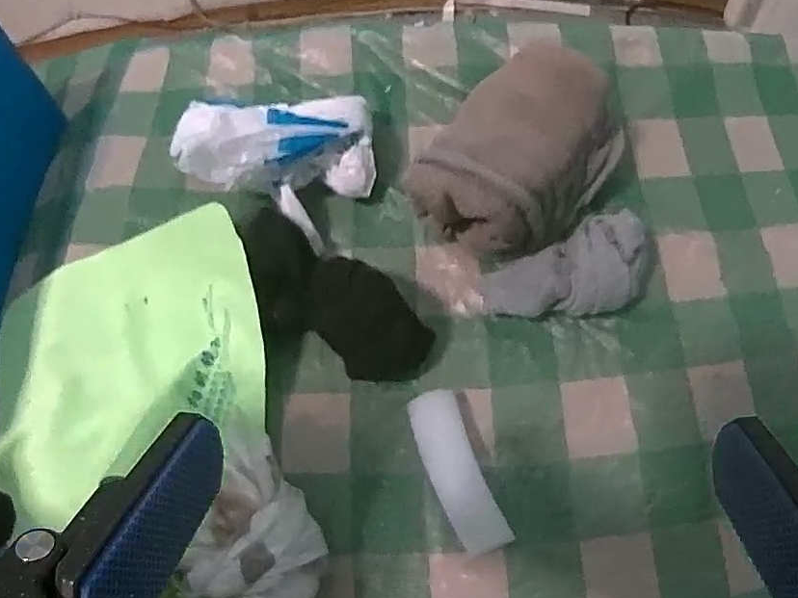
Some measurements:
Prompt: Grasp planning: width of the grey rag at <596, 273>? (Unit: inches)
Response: ~1.3 inches

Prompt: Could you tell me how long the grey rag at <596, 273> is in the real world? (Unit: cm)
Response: ~6.7 centimetres

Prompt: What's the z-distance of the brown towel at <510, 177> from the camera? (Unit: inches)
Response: ~9.2 inches

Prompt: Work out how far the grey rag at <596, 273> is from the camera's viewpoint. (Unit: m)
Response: ~0.245 metres

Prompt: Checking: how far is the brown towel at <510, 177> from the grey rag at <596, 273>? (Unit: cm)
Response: ~5.4 centimetres

